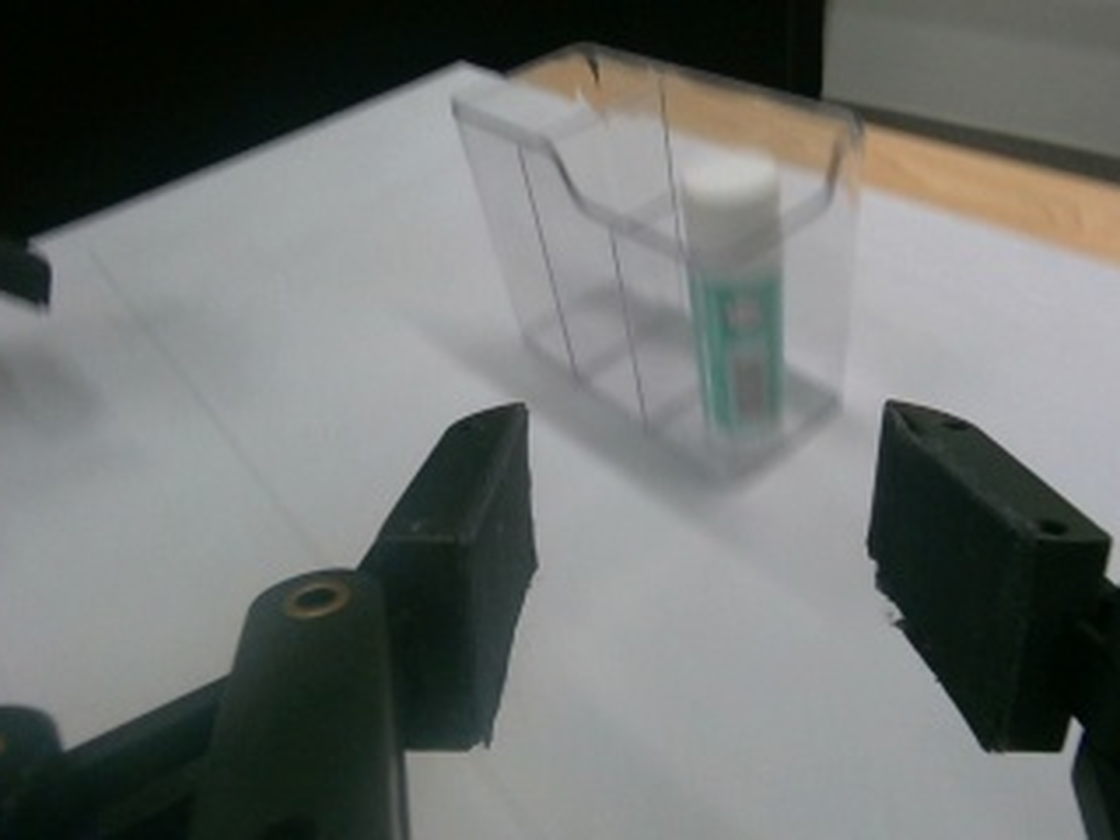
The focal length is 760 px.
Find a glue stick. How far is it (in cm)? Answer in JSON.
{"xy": [733, 183], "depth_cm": 23.7}
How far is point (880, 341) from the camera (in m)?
0.294
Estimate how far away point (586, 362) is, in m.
0.283
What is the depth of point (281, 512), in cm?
26.7
